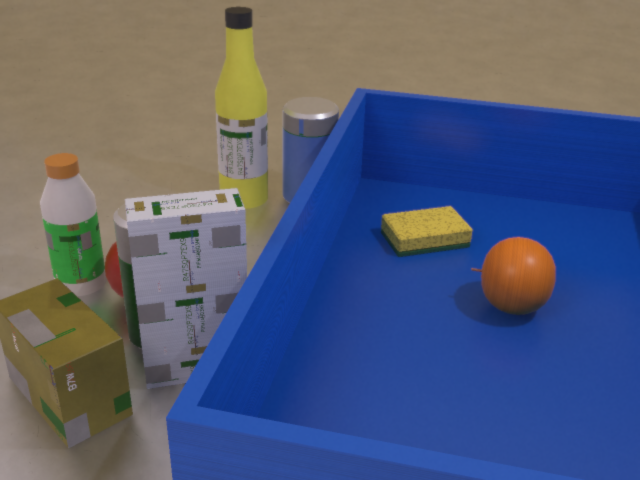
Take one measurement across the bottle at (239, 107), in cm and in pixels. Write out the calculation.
Physical size ≈ 5.7 cm
Edges: (216, 108), (266, 107)
Size in pixels = √((266 − 216)² + (108 − 107)²) = 50 px
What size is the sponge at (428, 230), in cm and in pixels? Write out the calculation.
Physical size ≈ 9.5 cm
Edges: (383, 236), (469, 226)
Size in pixels = √((469 − 383)² + (236 − 226)²) = 87 px
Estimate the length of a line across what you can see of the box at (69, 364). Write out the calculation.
Physical size ≈ 13.2 cm
Edges: (29, 289), (104, 429)
Size in pixels = √((104 − 29)² + (429 − 289)²) = 159 px
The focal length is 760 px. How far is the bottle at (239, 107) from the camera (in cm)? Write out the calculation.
Depth = focal length × physical size ÷ size in pixels = 760 × 5.7 ÷ 50 = 86.6 cm
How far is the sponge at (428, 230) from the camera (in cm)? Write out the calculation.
Depth = focal length × physical size ÷ size in pixels = 760 × 9.5 ÷ 87 = 83.0 cm
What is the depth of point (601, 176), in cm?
92.7
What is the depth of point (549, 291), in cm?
71.7
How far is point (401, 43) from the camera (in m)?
1.54
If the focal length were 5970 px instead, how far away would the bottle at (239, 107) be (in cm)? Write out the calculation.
Depth = focal length × physical size ÷ size in pixels = 5970 × 5.7 ÷ 50 = 680.6 cm
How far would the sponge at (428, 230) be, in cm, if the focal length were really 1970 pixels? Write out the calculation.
Depth = focal length × physical size ÷ size in pixels = 1970 × 9.5 ÷ 87 = 215.1 cm
